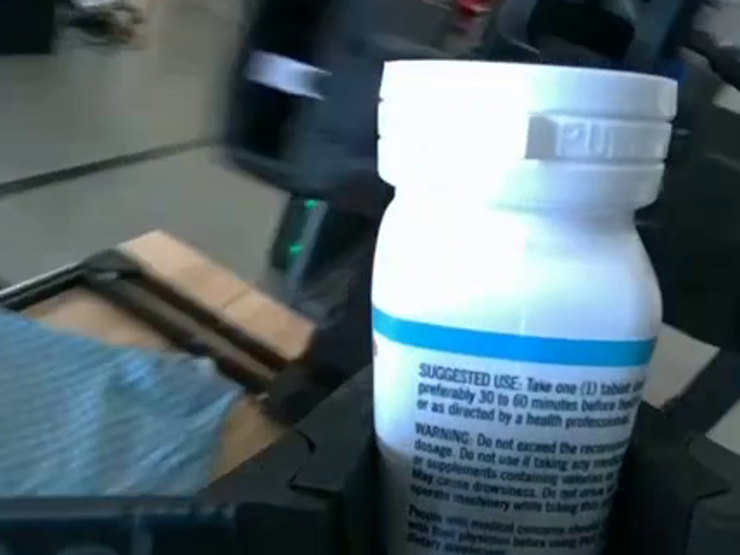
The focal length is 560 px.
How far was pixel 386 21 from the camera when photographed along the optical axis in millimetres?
156

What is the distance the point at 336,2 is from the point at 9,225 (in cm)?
236.9

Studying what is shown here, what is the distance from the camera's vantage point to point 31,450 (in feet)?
1.876

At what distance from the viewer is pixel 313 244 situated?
2.024 m

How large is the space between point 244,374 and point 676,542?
0.754 metres

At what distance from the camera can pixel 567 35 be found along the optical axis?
188 millimetres

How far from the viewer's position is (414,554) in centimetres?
7.4

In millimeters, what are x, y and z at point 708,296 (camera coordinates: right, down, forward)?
(97, 5, 151)

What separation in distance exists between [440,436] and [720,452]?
0.035 metres

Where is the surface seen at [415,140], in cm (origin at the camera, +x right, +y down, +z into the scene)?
(0.5, -1.6, 6.6)

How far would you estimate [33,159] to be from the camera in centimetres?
253.8

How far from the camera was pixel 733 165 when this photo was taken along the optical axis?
143 mm

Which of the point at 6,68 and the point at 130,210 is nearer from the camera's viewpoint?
the point at 130,210

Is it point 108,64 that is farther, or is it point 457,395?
point 108,64

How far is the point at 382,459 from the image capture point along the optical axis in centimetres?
7.5

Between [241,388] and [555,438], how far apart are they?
730 millimetres

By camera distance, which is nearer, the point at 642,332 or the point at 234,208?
the point at 642,332

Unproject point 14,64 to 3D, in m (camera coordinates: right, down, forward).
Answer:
(-1.843, -1.111, 3.161)

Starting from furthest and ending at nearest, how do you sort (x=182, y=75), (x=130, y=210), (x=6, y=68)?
(x=182, y=75), (x=6, y=68), (x=130, y=210)

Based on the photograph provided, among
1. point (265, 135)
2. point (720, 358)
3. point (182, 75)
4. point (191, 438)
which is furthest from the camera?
point (182, 75)

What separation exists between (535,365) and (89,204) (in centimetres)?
264.3

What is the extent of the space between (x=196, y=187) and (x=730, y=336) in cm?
289.8

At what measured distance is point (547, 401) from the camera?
0.065 meters
